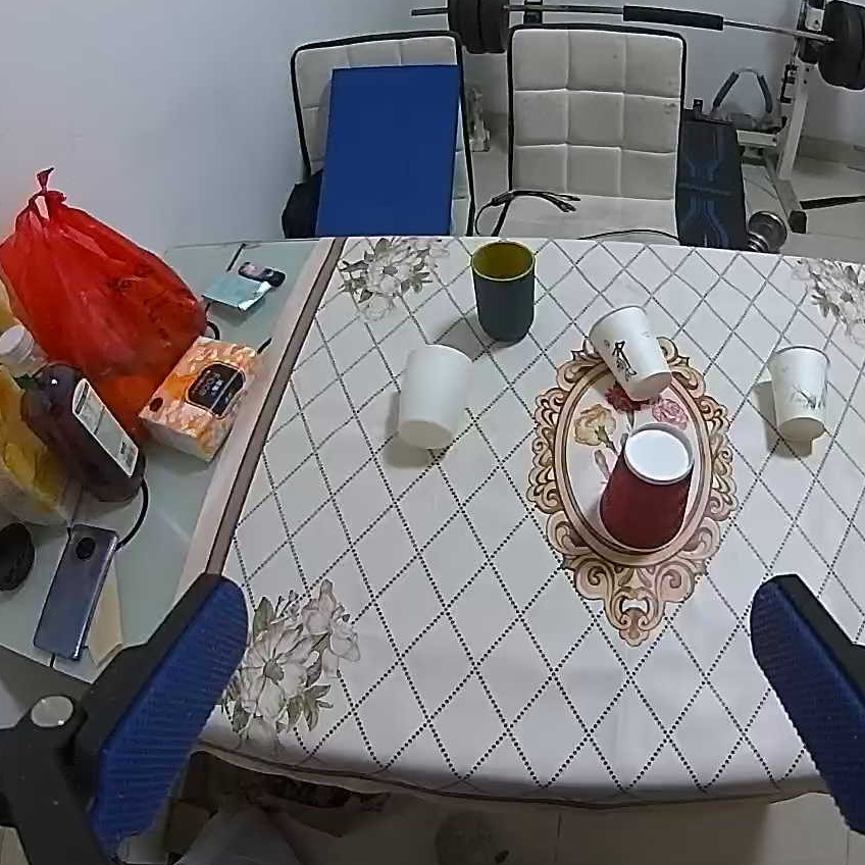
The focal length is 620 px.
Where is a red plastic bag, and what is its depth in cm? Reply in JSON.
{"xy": [94, 296], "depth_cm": 61.4}
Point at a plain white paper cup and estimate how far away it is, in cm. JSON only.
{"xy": [433, 398], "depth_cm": 62.7}
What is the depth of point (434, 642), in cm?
52.6
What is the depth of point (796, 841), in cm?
87.1
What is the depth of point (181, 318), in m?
0.715
